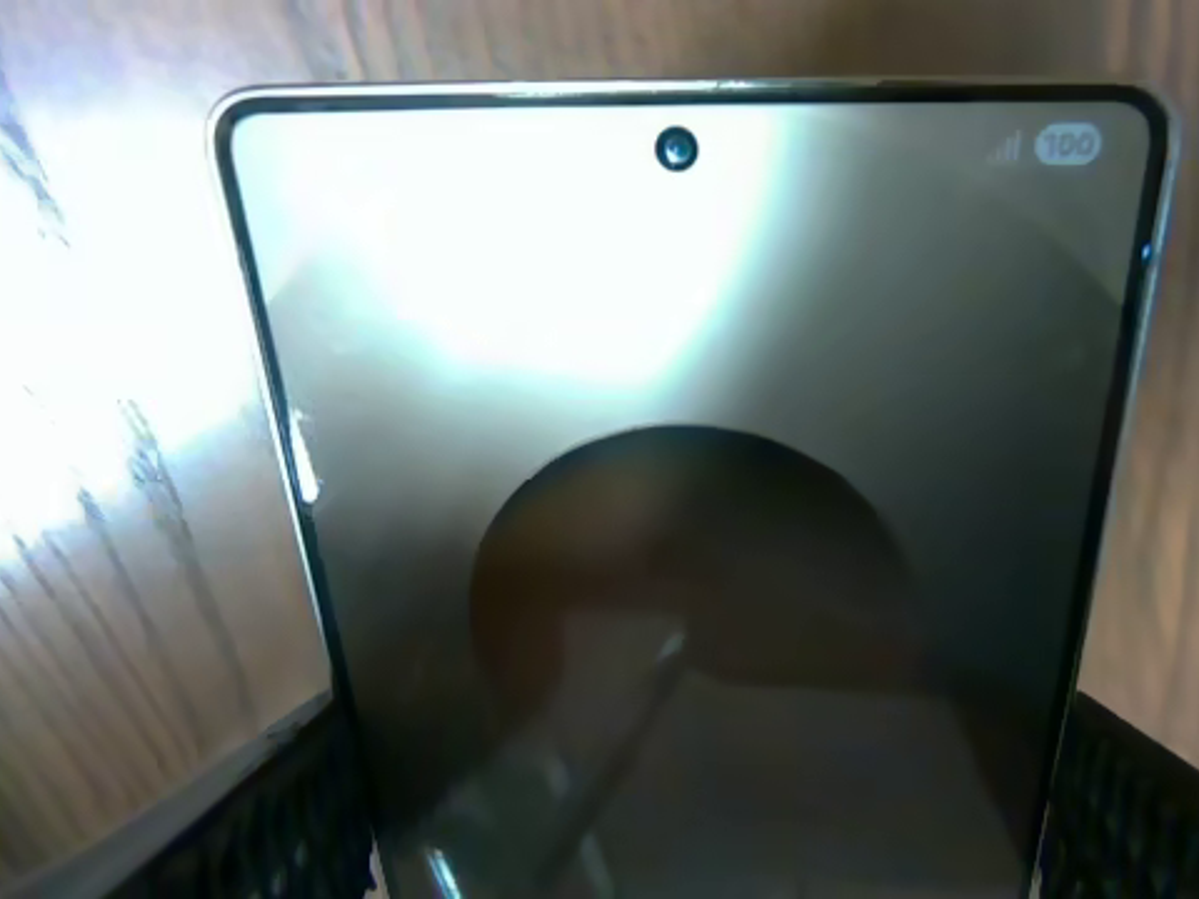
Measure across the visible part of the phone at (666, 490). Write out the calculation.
Real span ~ 7.2 cm
Edges: (291, 490), (1107, 490)
Span in the image = 1107 - 291 = 816 px
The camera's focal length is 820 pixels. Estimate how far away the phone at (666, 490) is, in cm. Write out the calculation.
Depth = focal length * real span / span in the image = 820 * 7.2 / 816 = 7.2 cm
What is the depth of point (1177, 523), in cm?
26.7
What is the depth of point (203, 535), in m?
0.192
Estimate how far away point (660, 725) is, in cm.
7.9
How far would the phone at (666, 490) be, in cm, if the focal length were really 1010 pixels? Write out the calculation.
Depth = focal length * real span / span in the image = 1010 * 7.2 / 816 = 8.9 cm
